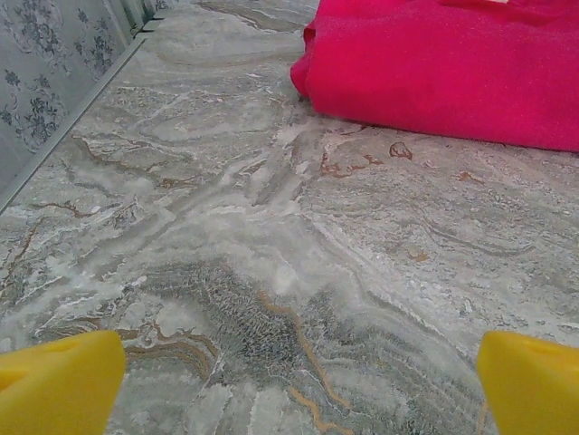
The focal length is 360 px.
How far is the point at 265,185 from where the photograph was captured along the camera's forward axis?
0.21 metres

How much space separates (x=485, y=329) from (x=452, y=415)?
3.8 cm

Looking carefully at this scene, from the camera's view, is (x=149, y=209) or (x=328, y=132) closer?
(x=149, y=209)

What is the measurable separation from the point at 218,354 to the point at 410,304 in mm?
87

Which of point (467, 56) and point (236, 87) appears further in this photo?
point (236, 87)

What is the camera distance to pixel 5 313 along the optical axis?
0.17 meters

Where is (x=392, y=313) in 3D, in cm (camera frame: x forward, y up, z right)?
(15.6, -4.2, 4.3)

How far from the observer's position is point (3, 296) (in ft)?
0.58

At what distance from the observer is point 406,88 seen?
202 mm

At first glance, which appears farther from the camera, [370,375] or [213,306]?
[213,306]

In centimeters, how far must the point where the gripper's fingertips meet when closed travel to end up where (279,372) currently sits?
5.9

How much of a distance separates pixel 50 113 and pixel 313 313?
326 mm

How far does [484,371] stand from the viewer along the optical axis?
3.58 inches

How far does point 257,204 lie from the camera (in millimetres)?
200

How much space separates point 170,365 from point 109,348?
0.225ft

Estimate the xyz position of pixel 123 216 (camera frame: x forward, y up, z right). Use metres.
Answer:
(0.204, 0.001, -0.098)

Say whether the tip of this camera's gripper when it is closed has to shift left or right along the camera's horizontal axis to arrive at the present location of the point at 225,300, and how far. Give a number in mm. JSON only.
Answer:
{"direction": "left", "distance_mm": 33}

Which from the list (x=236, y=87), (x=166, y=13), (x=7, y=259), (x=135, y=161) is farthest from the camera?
(x=166, y=13)

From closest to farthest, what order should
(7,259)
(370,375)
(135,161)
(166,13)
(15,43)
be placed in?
(370,375)
(7,259)
(135,161)
(15,43)
(166,13)

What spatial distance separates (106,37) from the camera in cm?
39.6

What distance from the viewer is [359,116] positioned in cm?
22.3

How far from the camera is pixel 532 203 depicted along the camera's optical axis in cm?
18.5

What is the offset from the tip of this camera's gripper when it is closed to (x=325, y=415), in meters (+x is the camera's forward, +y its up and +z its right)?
(0.041, -0.040, 0.011)

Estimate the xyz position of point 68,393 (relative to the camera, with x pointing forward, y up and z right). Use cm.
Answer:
(7.4, -3.7, -4.7)

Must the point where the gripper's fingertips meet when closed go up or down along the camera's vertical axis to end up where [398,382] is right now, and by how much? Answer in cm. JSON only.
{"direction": "down", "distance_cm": 3.0}

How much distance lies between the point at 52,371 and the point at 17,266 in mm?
155

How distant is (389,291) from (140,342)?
0.374 ft
